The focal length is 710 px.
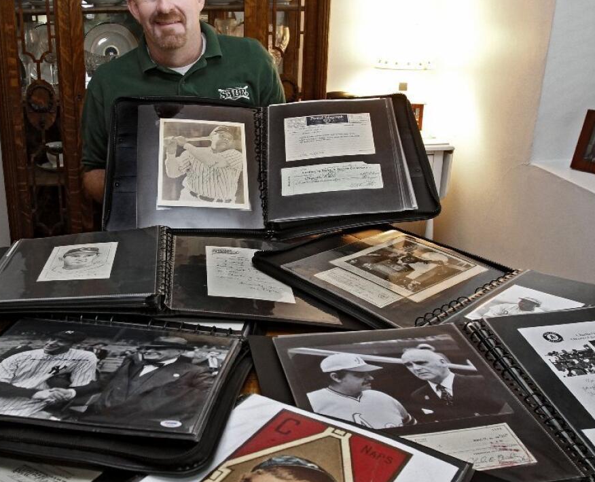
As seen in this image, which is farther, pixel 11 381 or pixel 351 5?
pixel 351 5

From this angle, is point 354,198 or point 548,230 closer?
point 354,198

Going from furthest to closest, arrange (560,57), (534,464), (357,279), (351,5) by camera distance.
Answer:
(351,5)
(560,57)
(357,279)
(534,464)

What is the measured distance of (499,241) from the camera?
2.60m

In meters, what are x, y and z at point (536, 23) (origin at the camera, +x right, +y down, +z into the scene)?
(0.74, -0.67, 2.26)

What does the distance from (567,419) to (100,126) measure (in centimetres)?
143

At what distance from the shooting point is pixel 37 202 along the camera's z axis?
8.09 feet

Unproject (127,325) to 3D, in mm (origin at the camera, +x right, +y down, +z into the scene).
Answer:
(-225, 112, 934)

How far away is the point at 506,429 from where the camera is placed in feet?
2.50

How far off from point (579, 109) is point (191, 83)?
1232mm

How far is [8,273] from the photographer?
1.06m

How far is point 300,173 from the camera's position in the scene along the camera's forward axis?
126 cm

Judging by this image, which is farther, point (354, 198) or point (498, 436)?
point (354, 198)

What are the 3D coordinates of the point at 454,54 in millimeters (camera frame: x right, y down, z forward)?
(627, -747, 2912)

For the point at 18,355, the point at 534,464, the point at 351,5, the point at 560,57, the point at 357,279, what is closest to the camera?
the point at 534,464

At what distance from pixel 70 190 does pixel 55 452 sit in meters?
1.89

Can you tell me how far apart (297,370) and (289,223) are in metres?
0.41

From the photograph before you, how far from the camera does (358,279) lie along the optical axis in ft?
3.57

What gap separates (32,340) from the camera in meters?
0.89

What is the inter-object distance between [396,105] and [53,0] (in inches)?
55.1

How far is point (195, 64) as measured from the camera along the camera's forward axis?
1.89 m

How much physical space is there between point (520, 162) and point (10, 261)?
5.89 feet

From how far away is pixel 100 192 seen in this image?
5.14 ft
